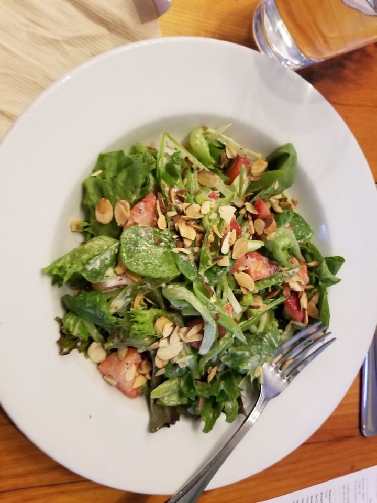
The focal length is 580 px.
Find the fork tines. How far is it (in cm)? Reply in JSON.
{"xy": [300, 350], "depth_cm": 38.8}
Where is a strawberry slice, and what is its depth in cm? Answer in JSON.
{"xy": [255, 265], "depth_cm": 38.6}
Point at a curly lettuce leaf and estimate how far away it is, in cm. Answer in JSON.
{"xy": [118, 184], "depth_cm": 35.0}
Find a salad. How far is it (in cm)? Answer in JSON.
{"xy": [189, 273], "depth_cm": 35.6}
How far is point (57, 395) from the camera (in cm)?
32.8
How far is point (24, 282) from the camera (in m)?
0.32
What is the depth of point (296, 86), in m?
0.37
